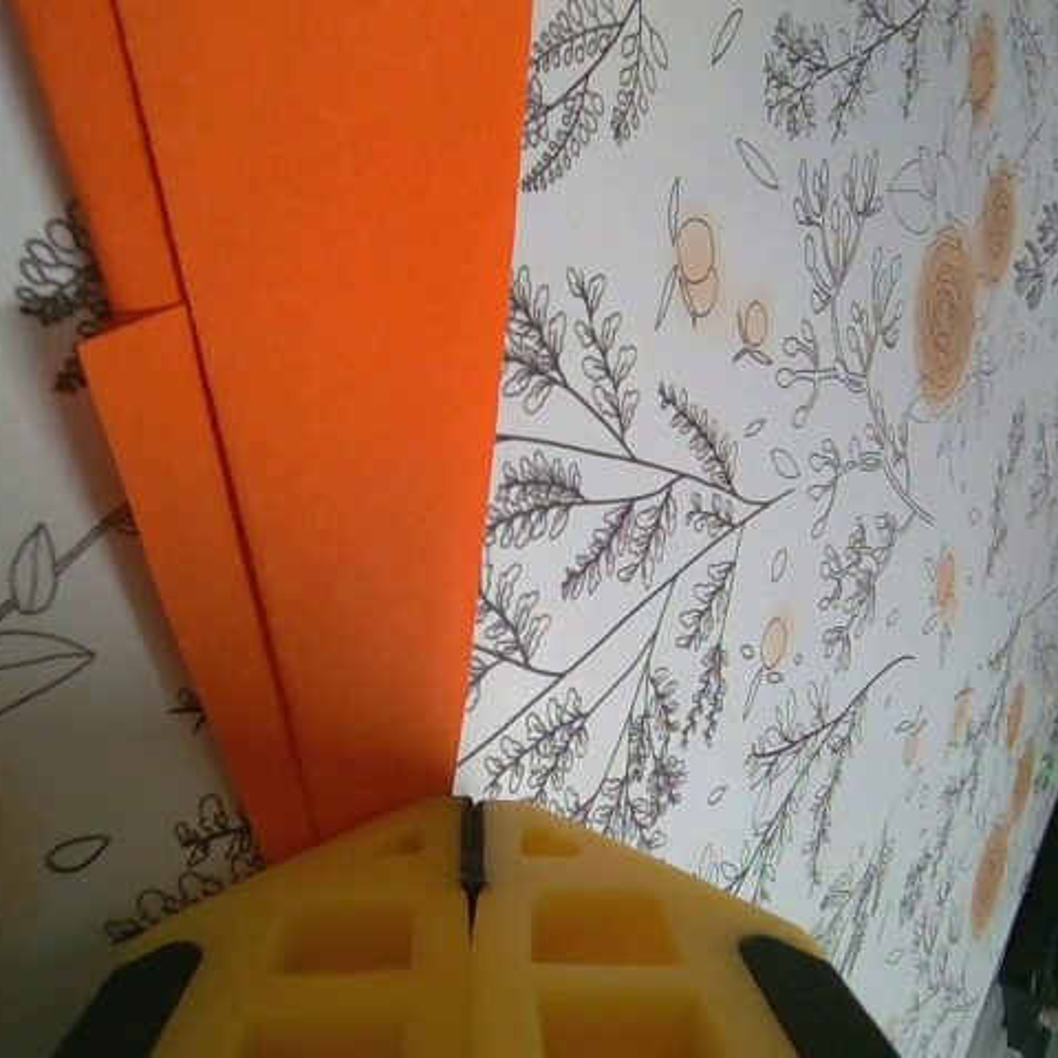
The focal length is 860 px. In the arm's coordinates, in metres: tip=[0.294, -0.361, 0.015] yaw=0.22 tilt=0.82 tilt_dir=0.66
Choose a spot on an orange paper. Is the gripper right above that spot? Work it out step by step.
Orange paper: at (333, 331)
Going straight down, the gripper lands at: (444, 833)
Gap right in the image ≈ -0.018 m
Gap up in the image ≈ 0.053 m
Image right, in the arm's axes = (cos(yaw), sin(yaw)) = (cos(0.22), sin(0.22)) = (0.976, 0.218)
Image up, in the arm's axes = (-sin(yaw), cos(yaw)) = (-0.218, 0.976)
Move = gap right * image right + gap up * image up = -0.018 * (0.976, 0.218) + 0.053 * (-0.218, 0.976) = (-0.029, 0.048) m
Target = tip + move = (0.294, -0.361) + (-0.029, 0.048) = (0.265, -0.313) m
Distance to move = sqrt((-0.029)^2 + 0.048^2) = 0.056 m
Lined up (within 0.02 m)? 0.056 >= 0.02, so no
